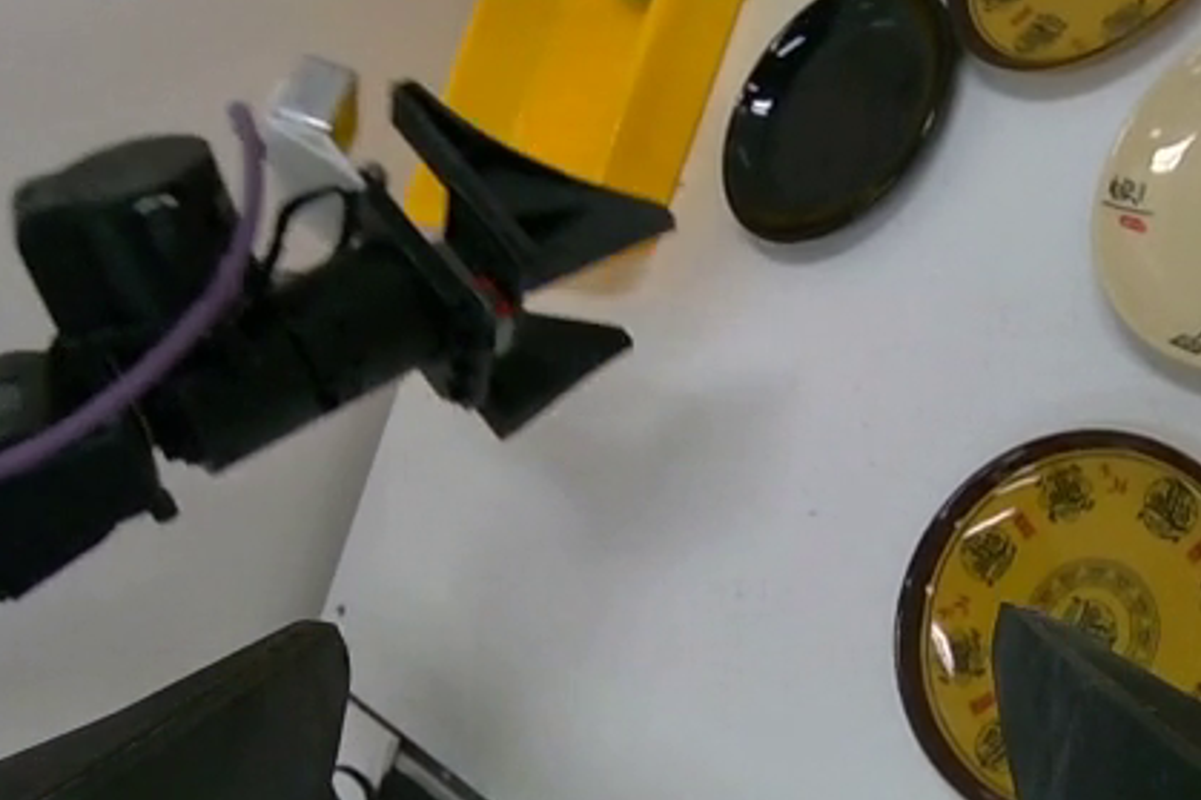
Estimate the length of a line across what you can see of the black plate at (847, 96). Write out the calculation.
Actual span ≈ 14.6 cm
Opposite edges: (735, 212), (941, 5)
Apparent span = √((941 - 735)² + (212 - 5)²) = 292 px
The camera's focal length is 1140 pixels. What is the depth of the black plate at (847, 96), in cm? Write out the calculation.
Distance from the camera = focal length × actual span / apparent span = 1140 × 14.6 / 292 = 57.0 cm
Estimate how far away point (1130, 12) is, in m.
0.478
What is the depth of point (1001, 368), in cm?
48.4
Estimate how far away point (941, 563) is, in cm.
47.2
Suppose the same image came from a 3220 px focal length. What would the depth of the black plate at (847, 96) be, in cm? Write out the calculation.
Distance from the camera = focal length × actual span / apparent span = 3220 × 14.6 / 292 = 161.0 cm
